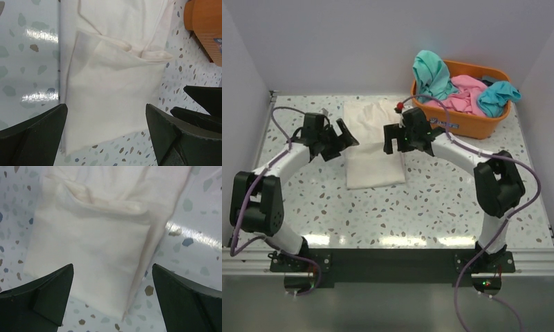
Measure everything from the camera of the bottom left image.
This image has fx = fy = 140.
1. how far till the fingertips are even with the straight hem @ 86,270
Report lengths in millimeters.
approximately 55 millimeters
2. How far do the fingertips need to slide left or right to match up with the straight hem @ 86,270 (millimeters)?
49 millimeters to the left
